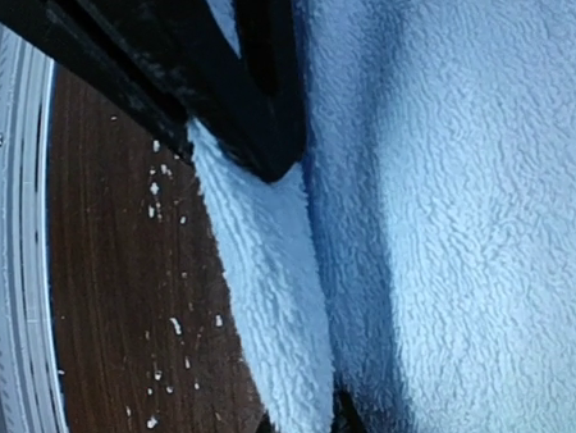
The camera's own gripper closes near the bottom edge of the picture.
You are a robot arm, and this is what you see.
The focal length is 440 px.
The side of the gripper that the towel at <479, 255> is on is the right.
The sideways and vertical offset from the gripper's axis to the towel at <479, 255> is 3.3 cm right and 4.0 cm up.
